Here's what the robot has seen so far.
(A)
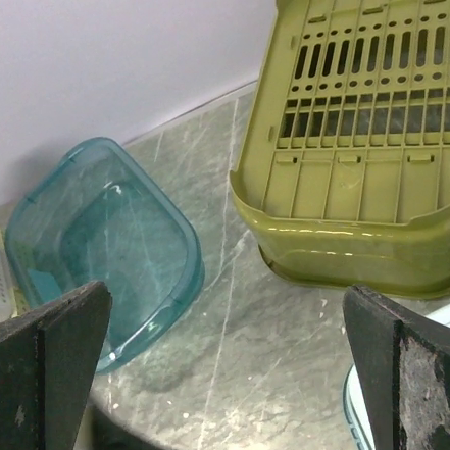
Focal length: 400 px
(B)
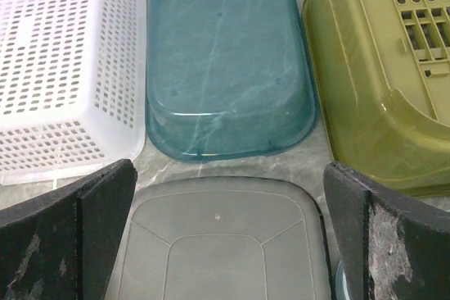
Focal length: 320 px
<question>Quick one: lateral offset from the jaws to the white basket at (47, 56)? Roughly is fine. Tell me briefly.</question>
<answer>Probably 25 centimeters to the left.</answer>
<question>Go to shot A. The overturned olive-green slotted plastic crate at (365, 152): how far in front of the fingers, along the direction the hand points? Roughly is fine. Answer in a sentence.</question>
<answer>I'd say 22 centimeters.</answer>
